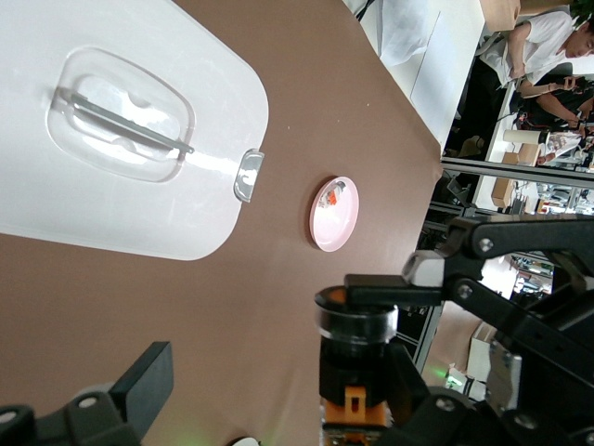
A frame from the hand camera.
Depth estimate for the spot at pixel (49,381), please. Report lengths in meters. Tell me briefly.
In camera coordinates, the spot at pixel (49,381) has a depth of 0.464 m.
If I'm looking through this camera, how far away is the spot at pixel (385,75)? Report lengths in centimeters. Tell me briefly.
In this image, the depth of the spot at pixel (385,75) is roughly 91.5 cm.
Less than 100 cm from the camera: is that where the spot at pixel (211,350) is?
yep
